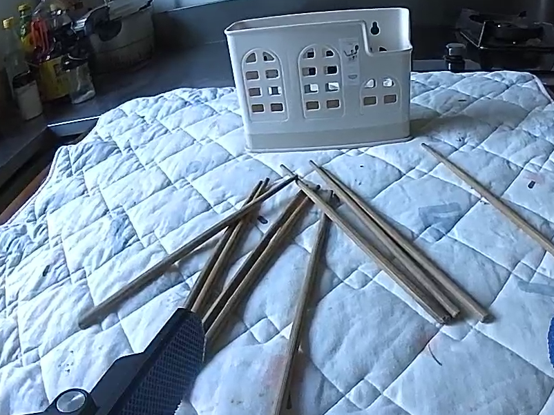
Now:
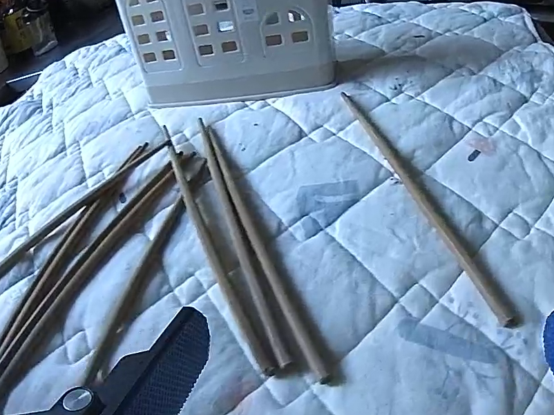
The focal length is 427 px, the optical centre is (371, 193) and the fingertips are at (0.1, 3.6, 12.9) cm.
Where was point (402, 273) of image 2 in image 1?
[509, 256]
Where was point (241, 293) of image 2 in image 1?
[406, 274]
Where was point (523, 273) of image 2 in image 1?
out of view
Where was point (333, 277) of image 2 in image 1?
[466, 261]
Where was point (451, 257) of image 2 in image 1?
[537, 244]
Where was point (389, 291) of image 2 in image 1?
[504, 267]
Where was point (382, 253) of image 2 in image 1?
[492, 245]
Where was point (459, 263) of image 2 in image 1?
[542, 246]
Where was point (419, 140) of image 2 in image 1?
[491, 175]
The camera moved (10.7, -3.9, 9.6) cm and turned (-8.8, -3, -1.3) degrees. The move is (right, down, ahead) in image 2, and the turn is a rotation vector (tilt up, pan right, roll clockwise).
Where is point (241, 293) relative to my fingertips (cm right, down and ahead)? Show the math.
Match in image 1: (406, 274)
Lens distortion: small
Without the rotation = (406, 274) rotated by (8.8, 3, 1.3) degrees = (427, 209)
Shift in x = 427 - 241 = 186 px
Pixels from centre = 427 - 371 = 56 px
Depth = (focal length × move right - pixels from centre × move ahead) / shift = (427 × 10.7 - 56 × 9.6) / 186 = (4568.9 - 537.6) / 186 = 4031.3 / 186 = 21.7 cm
Right of the camera ≈ -7.0 cm
Down from the camera ≈ 5.4 cm
From the fingertips = (right, down, depth) - fingertips = (-7.0, 5.4, 21.7) - (0.1, 3.6, 12.9) = (-7.1, 1.8, 8.8) cm
Between the fingers? no
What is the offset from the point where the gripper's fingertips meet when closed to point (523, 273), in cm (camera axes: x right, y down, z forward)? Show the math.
Match in image 1: out of view, so can't triangulate
Depth ≈ 21.2 cm
Right of the camera ≈ 8.0 cm
Down from the camera ≈ 4.2 cm
From the fingertips = (right, down, depth) - fingertips = (8.0, 4.2, 21.2) - (0.1, 3.6, 12.9) = (7.9, 0.6, 8.3) cm
Between the fingers? no
